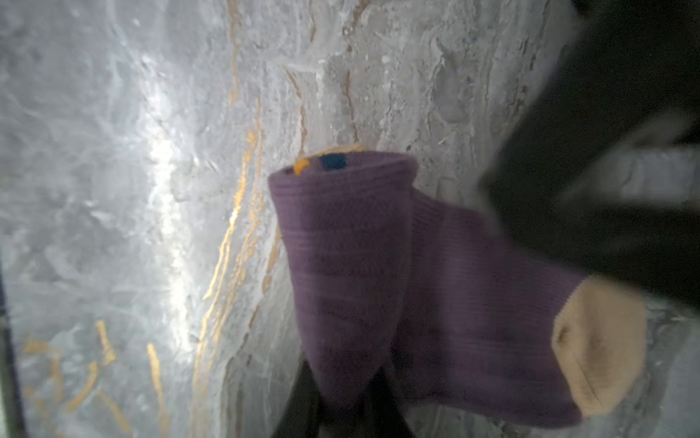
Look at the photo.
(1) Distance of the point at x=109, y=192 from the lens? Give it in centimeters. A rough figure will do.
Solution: 8
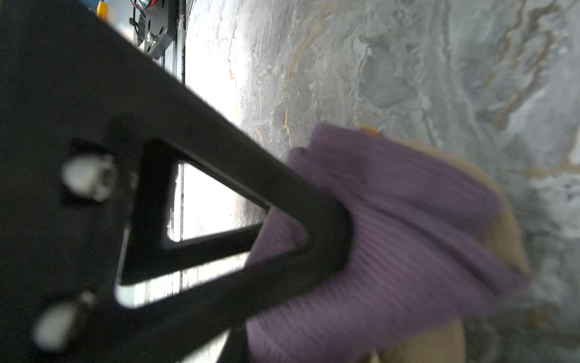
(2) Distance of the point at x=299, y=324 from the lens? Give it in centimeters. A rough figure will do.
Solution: 6
